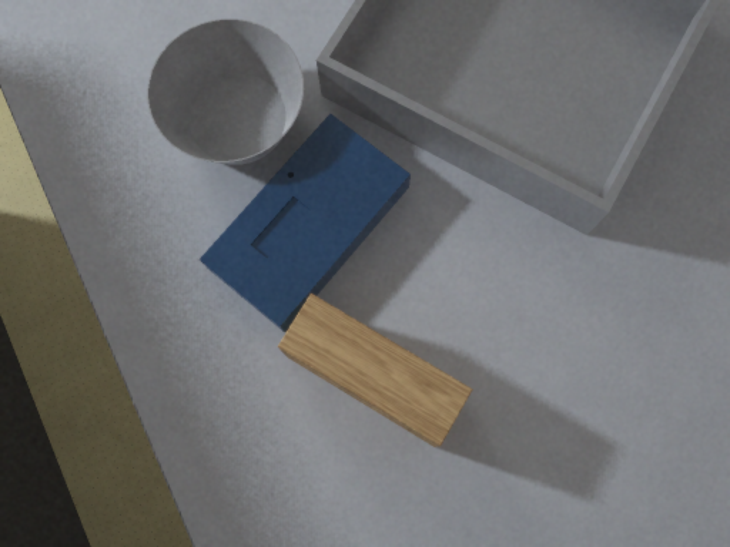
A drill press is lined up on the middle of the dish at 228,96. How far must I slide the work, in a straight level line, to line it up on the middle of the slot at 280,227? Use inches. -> 5 inches
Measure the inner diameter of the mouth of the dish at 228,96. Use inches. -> 5 inches
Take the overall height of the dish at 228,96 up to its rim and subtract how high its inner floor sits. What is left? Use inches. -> 2 inches
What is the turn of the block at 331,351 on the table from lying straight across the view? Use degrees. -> 31 degrees
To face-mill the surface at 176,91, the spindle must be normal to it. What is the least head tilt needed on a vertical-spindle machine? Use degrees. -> 70 degrees
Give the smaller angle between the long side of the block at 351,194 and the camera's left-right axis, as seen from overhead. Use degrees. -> 51 degrees
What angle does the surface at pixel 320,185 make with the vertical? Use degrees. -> 90 degrees
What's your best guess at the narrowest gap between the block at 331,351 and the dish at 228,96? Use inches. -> 5 inches
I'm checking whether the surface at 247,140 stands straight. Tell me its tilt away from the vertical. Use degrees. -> 90 degrees
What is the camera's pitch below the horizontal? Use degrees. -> 77 degrees
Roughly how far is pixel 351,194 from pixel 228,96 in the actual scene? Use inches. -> 6 inches
